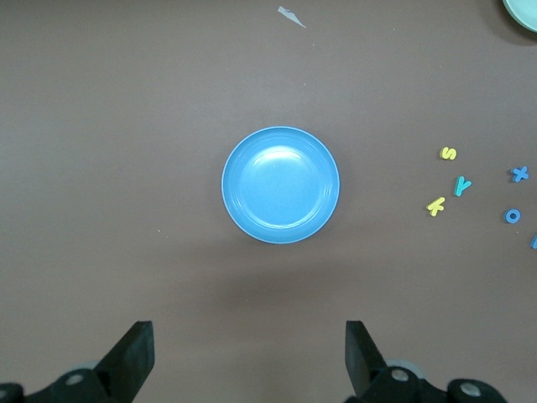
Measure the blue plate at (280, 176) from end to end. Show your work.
True size ≈ 19.8 cm
Opposite edges: (221, 185), (339, 185)
Apparent size = 339 − 221 = 118 px
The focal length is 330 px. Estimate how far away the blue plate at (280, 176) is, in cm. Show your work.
Depth = focal length × true size ÷ apparent size = 330 × 19.8 ÷ 118 = 55.4 cm
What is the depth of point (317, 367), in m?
0.61
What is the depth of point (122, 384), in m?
0.12
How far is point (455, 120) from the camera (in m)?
0.56
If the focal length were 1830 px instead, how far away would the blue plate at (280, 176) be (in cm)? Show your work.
Depth = focal length × true size ÷ apparent size = 1830 × 19.8 ÷ 118 = 307.1 cm
